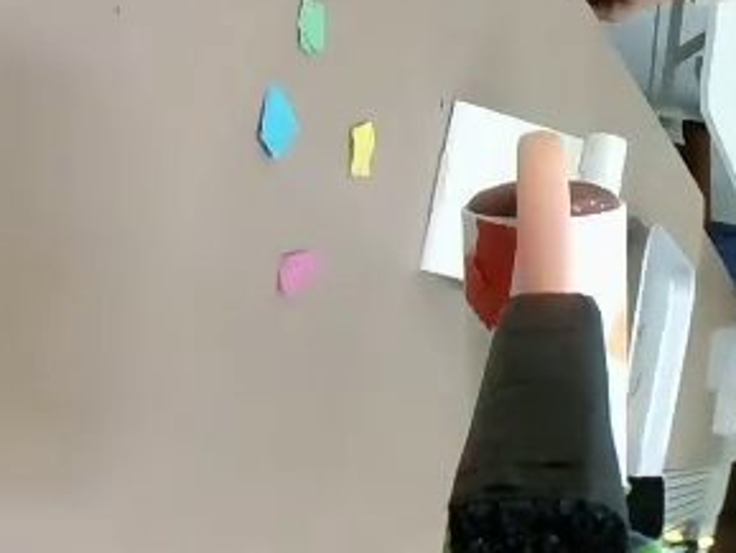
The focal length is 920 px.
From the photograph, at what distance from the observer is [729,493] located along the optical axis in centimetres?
101.0

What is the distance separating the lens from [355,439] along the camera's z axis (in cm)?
48.5

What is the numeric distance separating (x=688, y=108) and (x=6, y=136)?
56.40 inches

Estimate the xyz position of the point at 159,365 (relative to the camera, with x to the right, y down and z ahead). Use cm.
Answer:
(-8.0, 3.4, 34.8)

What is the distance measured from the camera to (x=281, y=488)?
430 mm

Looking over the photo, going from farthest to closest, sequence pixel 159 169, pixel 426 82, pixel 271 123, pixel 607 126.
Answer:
pixel 607 126 > pixel 426 82 > pixel 271 123 > pixel 159 169

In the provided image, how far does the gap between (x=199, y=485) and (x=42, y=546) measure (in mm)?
87

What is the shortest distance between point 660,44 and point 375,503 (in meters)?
1.338

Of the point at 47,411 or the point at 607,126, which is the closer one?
the point at 47,411

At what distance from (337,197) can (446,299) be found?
5.62 inches

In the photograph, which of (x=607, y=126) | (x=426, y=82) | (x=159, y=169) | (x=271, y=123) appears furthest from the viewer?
(x=607, y=126)

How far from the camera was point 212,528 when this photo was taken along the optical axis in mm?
389

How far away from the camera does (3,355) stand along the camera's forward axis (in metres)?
0.283

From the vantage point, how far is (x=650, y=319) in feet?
3.476

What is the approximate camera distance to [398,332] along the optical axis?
514 millimetres

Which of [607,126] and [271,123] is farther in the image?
[607,126]

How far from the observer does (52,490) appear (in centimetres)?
30.7

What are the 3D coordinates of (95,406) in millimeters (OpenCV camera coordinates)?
(-99, 47, 322)

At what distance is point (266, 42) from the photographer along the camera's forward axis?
0.379 metres

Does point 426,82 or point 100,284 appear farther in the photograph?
point 426,82

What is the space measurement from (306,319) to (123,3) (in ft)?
0.590

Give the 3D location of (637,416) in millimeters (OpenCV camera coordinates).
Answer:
(324, 172, 1079)

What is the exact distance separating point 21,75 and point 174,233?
3.68 inches
